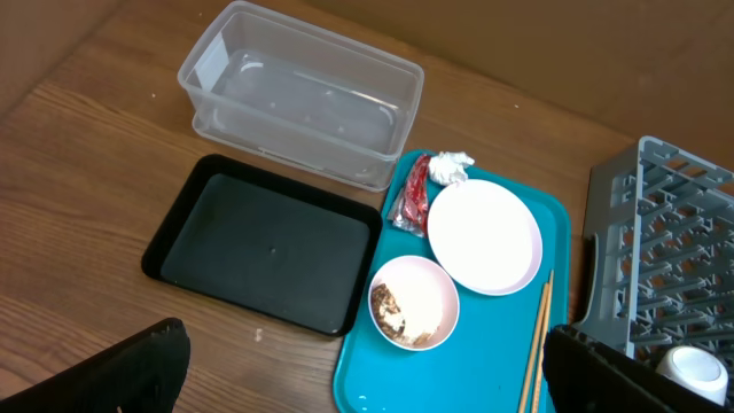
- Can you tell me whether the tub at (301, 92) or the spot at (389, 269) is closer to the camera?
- The spot at (389, 269), by the look of it.
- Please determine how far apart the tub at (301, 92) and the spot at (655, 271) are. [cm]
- 64.3 centimetres or so.
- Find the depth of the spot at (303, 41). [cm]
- Its depth is about 58.7 centimetres.
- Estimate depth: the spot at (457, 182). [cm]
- 58.9 centimetres, roughly.
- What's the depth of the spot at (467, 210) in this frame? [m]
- It's roughly 0.594 metres from the lens.
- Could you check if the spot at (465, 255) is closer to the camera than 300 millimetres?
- no
